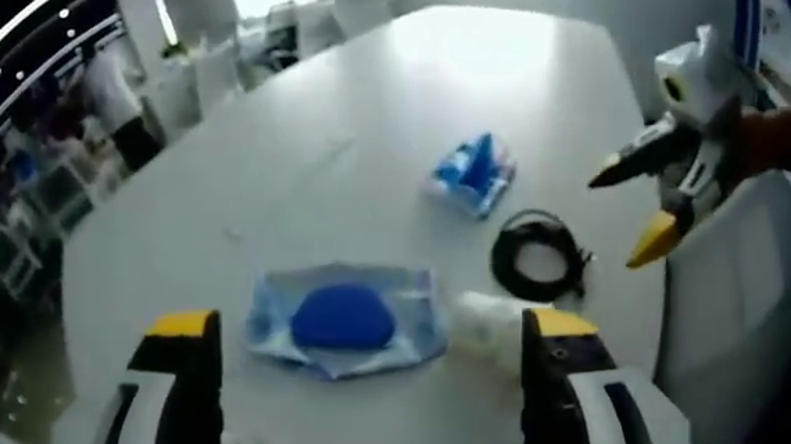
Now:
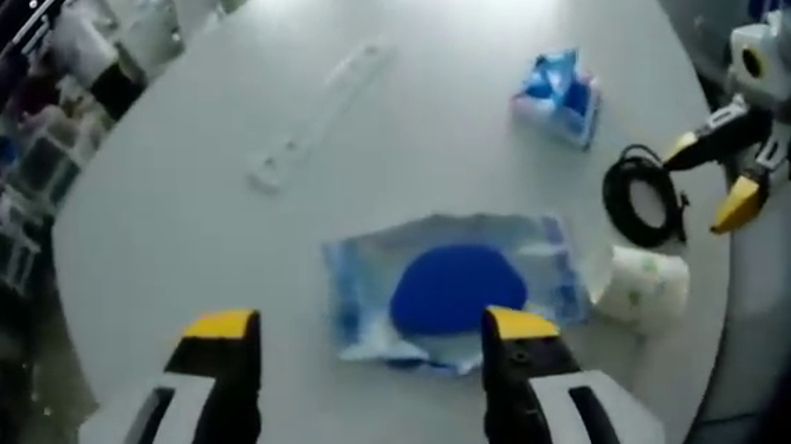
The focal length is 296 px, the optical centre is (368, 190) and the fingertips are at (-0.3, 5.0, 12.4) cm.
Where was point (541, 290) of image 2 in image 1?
[407, 324]
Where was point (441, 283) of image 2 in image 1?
[328, 310]
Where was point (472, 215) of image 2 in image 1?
[365, 265]
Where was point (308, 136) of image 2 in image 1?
[270, 203]
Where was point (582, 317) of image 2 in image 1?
[436, 348]
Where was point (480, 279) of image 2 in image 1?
[359, 311]
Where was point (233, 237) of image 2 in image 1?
[202, 268]
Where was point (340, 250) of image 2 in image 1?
[264, 280]
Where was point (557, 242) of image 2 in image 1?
[424, 289]
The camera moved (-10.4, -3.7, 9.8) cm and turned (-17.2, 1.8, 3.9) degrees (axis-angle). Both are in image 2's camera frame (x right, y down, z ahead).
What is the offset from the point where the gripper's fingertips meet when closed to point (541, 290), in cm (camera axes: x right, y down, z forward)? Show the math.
In image 1: (407, 324)
Lens distortion: too large to triangulate
Estimated depth ≈ 19.9 cm
Right of the camera ≈ 14.0 cm
Down from the camera ≈ 8.1 cm
From the fingertips = (right, down, depth) − fingertips = (14.0, 8.1, 19.9) − (-0.3, 5.0, 12.4) = (14.3, 3.1, 7.5) cm
Between the fingers? no
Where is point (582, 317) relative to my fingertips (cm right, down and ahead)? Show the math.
In image 1: (436, 348)
Lens distortion: too large to triangulate
Estimated depth ≈ 18.0 cm
Right of the camera ≈ 17.6 cm
Down from the camera ≈ 10.4 cm
From the fingertips = (right, down, depth) − fingertips = (17.6, 10.4, 18.0) − (-0.3, 5.0, 12.4) = (17.9, 5.4, 5.6) cm
Between the fingers? no
